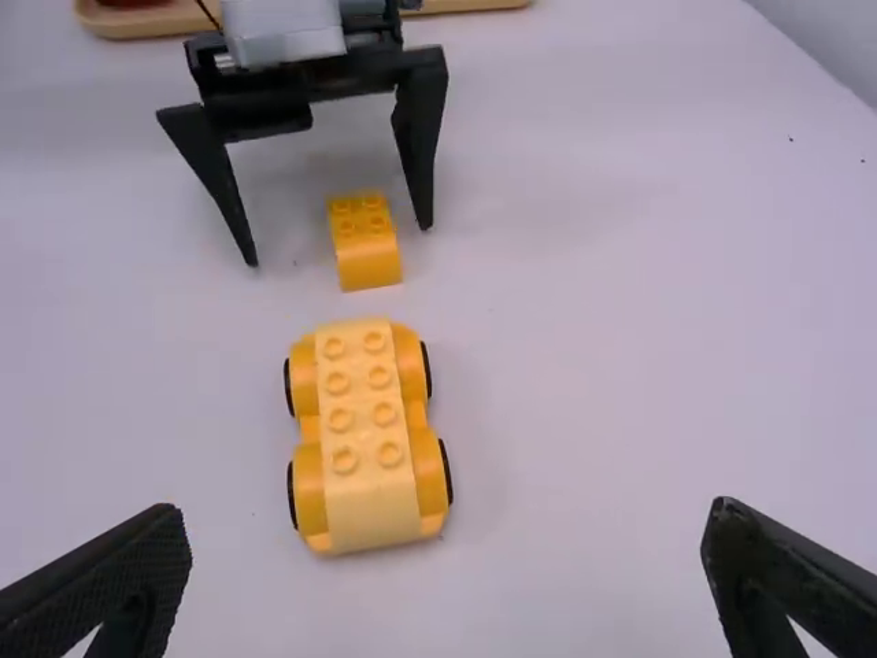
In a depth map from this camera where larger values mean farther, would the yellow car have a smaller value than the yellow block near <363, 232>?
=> yes
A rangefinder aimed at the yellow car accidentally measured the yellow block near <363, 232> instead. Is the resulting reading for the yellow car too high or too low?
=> too high
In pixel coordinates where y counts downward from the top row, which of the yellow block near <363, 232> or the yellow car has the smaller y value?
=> the yellow block
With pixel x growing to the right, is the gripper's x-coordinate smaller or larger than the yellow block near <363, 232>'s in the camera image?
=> larger
